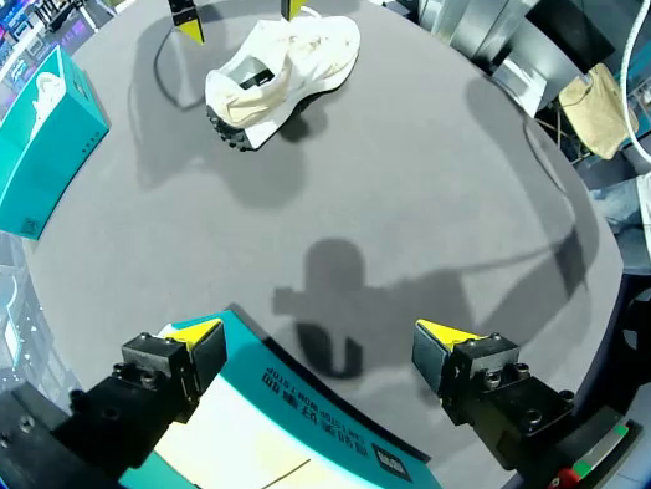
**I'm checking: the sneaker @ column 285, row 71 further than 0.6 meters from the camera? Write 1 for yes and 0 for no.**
0

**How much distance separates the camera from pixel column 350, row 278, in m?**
Maybe 0.312 meters.

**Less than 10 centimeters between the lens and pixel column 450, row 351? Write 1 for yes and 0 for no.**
1

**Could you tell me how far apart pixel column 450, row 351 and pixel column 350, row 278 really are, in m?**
I get 0.235 meters.

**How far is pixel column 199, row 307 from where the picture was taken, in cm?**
30.1 centimeters or so.

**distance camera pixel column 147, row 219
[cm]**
Looks like 31.5 centimeters.

